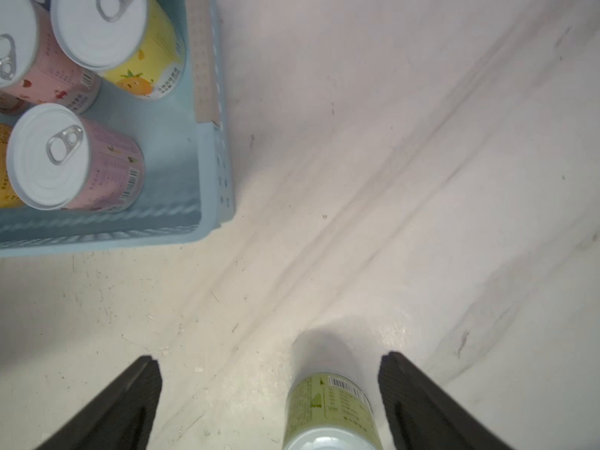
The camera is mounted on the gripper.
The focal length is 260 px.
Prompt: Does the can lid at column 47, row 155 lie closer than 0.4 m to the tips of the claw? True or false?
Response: True

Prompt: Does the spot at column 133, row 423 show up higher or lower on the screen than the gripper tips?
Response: Lower

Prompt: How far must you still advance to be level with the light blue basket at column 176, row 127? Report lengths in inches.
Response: ~7.5 in

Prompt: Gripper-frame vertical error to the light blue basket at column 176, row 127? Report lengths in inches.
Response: 2.2 in up

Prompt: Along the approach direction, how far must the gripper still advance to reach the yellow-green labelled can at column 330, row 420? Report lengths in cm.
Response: ~3.3 cm

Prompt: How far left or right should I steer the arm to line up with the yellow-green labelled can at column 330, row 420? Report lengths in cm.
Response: 4.1 cm to the right

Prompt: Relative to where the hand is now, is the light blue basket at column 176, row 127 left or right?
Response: Left

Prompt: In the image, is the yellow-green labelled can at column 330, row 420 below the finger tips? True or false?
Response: True

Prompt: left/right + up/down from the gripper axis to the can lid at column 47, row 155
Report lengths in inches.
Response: 6.7 in to the left, 1.7 in up

